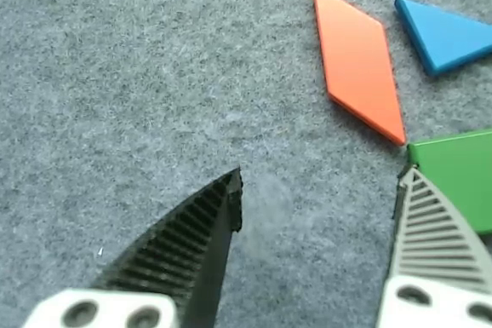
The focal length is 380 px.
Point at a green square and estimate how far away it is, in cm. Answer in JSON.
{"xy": [476, 179], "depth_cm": 13.2}
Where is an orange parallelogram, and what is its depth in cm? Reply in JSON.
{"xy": [358, 64], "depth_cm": 14.8}
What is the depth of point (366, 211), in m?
0.146
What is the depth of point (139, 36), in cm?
18.0
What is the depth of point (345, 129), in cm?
15.4
